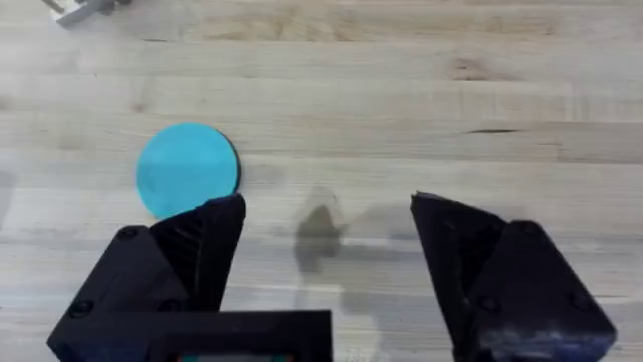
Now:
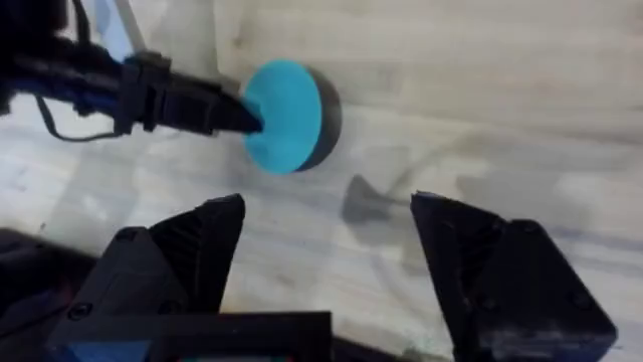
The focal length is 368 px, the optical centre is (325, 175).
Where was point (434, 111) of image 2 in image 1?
[327, 150]
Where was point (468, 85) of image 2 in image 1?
[351, 127]
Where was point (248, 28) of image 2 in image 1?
[150, 95]
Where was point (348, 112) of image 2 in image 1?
[253, 159]
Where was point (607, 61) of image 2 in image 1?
[445, 101]
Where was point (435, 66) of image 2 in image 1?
[322, 115]
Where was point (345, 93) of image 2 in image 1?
[248, 143]
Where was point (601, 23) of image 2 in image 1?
[435, 75]
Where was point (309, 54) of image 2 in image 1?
[212, 113]
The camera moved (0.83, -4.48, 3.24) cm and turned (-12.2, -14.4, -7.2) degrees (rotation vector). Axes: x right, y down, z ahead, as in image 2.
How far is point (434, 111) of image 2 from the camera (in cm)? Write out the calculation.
Match in image 1: (327, 150)
Lens distortion: small
Without the rotation = (327, 150) rotated by (12.2, 14.4, 7.2) degrees = (432, 73)
Parallax in y = 73 - 111 = -38 px
Pixels from centre = 73 - 175 = -102 px
Depth = (focal length * move down - pixels from centre * move ahead) / parallax = (368 * (-4.48) - (-102) * 3.24) / (-38) = (-1648.64 - (-330.48)) / (-38) = -1318.16 / (-38) = 34.7 cm
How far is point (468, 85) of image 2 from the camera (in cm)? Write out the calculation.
Match in image 1: (351, 127)
Lens distortion: small
Without the rotation = (351, 127) rotated by (12.2, 14.4, 7.2) degrees = (464, 49)
Parallax in y = 49 - 85 = -36 px
Pixels from centre = 49 - 175 = -126 px
Depth = (focal length * move down - pixels from centre * move ahead) / parallax = (368 * (-4.48) - (-126) * 3.24) / (-36) = (-1648.64 - (-408.24)) / (-36) = -1240.4 / (-36) = 34.5 cm
